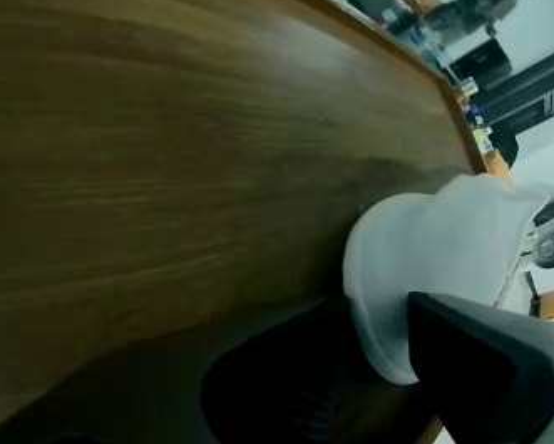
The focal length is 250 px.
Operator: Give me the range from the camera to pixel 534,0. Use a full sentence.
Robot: Looking through the camera, pixel 534,0 is about 146.5 cm away.
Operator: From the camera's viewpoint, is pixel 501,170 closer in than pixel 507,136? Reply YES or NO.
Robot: YES.
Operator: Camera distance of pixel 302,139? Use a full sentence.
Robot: From the lens, pixel 302,139 is about 12.8 cm away.
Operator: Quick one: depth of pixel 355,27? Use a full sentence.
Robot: In camera coordinates, pixel 355,27 has a depth of 17.9 cm.
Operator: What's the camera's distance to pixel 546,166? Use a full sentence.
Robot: From the look of it, pixel 546,166 is 190.0 cm from the camera.
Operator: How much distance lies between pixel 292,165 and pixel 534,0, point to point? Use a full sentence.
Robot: The segment joining pixel 292,165 and pixel 534,0 has a length of 490.8 cm.
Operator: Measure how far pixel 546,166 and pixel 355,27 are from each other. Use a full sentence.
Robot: Going straight from pixel 546,166 to pixel 355,27 covers 366.4 cm.
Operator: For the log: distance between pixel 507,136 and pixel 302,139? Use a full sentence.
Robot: The real-world distance between pixel 507,136 and pixel 302,139 is approximately 238.6 cm.
